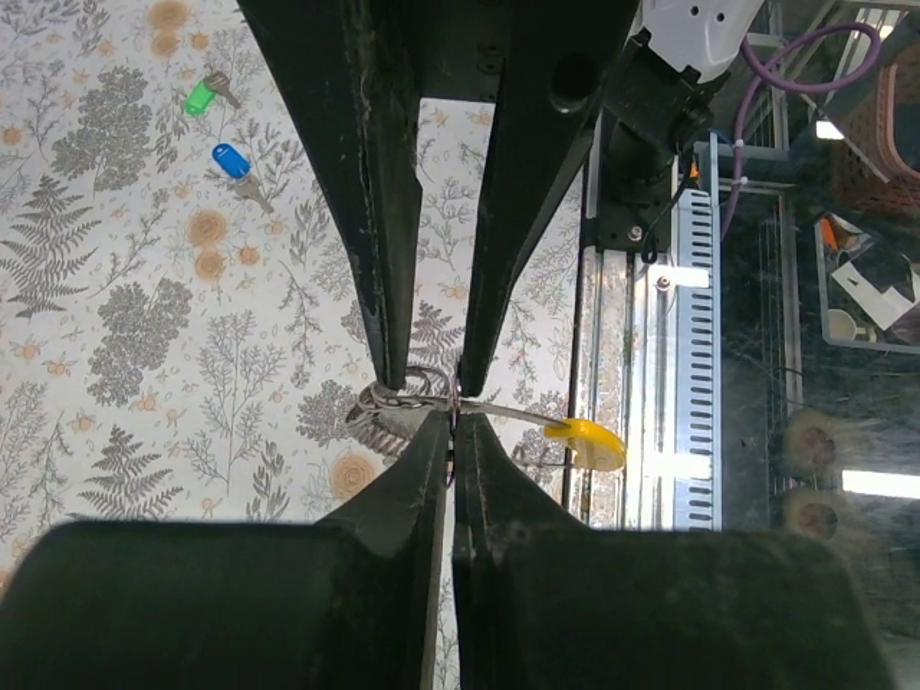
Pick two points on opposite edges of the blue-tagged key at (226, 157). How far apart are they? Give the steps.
Real span ≈ 4.4 cm
Edges: (215, 146), (245, 175)
Apparent span = √((245 − 215)² + (175 − 146)²) = 42 px
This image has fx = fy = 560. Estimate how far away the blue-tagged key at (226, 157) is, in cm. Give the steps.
Depth = focal length × real span ÷ apparent span = 560 × 4.4 ÷ 42 = 58.7 cm
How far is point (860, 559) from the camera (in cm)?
45.9
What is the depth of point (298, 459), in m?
0.489
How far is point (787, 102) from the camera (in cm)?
58.4
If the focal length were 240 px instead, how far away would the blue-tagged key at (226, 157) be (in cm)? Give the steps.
Depth = focal length × real span ÷ apparent span = 240 × 4.4 ÷ 42 = 25.1 cm
